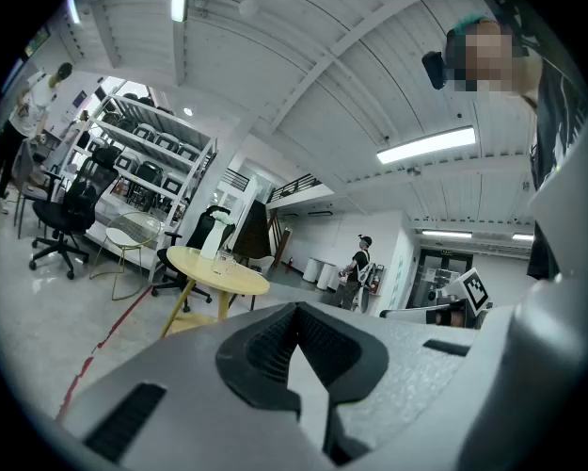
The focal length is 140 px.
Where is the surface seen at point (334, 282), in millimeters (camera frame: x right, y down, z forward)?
(1134, 1312, 3807)

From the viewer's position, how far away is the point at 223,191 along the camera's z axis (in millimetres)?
6949

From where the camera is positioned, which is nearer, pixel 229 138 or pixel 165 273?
pixel 165 273

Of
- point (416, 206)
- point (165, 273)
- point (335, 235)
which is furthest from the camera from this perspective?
point (335, 235)

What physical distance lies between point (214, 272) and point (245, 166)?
27.120 feet

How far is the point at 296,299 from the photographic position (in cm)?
297.9

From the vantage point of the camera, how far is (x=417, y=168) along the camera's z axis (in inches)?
58.46

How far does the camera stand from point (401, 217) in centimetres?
299.2

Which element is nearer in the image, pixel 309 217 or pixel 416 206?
pixel 416 206

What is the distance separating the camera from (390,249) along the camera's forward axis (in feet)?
9.68

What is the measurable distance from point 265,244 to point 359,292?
4032mm

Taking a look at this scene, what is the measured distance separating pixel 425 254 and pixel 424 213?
236.1cm

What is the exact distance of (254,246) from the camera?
506.9 cm

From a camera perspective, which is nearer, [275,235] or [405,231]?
[405,231]

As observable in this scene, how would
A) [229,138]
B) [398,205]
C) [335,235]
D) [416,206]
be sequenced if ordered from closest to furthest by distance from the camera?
1. [229,138]
2. [416,206]
3. [398,205]
4. [335,235]

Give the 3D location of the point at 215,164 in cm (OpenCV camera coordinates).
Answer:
(-117.0, -106.5, 184.1)

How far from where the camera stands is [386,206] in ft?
10.78

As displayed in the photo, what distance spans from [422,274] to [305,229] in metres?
4.78

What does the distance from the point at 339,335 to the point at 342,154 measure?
2.89 m

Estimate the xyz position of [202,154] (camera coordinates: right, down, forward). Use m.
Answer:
(-1.061, -0.935, 1.354)

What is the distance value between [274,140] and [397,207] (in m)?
3.24

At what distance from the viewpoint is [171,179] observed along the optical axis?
131.2 cm

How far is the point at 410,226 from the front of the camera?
3348mm
